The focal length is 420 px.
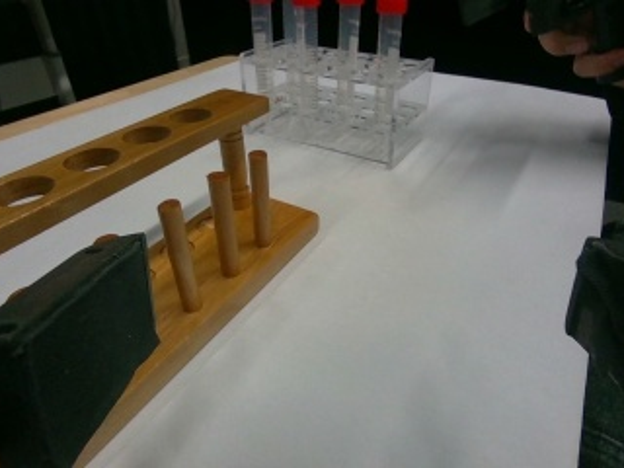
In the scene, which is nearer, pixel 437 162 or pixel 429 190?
pixel 429 190

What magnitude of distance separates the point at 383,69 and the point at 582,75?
178 mm

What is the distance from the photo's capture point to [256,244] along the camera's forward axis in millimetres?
245

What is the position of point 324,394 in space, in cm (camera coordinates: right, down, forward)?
(0.6, 7.0, 18.4)

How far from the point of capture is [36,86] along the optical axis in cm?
161.1

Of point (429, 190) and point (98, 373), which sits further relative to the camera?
point (429, 190)

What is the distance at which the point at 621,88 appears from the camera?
1.223ft

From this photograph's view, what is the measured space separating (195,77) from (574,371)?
55.2cm

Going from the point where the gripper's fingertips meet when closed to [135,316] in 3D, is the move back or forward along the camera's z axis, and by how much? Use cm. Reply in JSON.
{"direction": "back", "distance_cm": 3.7}

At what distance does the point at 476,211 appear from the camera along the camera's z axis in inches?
11.87

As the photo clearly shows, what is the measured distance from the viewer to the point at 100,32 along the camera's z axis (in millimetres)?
2117

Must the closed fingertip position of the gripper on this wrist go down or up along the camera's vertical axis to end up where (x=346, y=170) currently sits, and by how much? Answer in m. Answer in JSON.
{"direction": "up", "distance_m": 0.061}

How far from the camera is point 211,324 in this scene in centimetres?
20.5

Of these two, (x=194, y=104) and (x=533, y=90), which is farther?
(x=533, y=90)

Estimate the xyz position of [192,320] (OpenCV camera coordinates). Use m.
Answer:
(-0.056, 0.041, 0.199)

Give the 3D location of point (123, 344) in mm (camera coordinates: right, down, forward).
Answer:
(-33, 19, 74)

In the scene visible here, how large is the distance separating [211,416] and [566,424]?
0.481 ft

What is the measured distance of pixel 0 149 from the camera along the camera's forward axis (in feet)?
1.29

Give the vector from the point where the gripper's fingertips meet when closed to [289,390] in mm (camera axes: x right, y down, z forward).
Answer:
(-22, 61, 73)

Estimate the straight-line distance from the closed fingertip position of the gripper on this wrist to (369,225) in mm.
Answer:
179

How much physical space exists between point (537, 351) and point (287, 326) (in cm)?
12.2

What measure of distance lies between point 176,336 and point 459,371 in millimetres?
130

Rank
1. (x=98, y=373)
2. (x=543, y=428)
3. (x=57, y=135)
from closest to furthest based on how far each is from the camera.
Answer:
(x=98, y=373), (x=543, y=428), (x=57, y=135)

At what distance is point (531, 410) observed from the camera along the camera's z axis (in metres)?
0.17

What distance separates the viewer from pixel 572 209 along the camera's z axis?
0.30 meters

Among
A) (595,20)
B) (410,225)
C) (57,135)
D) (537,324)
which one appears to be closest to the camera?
(537,324)

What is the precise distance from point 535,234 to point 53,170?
0.27 meters
